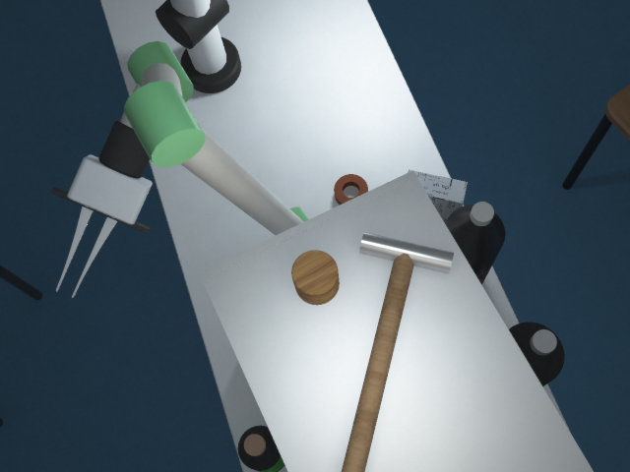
### Which is closest to the camera between pixel 556,301 and the cylinder near 315,277? Tell me briefly.
the cylinder near 315,277

### Which is closest to the camera between the bottle near 260,450 and the hammer near 386,333? Tell me briefly.
the hammer

### Which is closest to the camera between pixel 188,303 and pixel 233,46? Tell me briefly.
pixel 233,46

### Which is closest to the camera between pixel 597,171 and pixel 256,446? Tell me briefly.
pixel 256,446

### Tell me how far into the scene pixel 212,91 sits, measured from the camera. Tell me briefly.
Approximately 4.7ft.

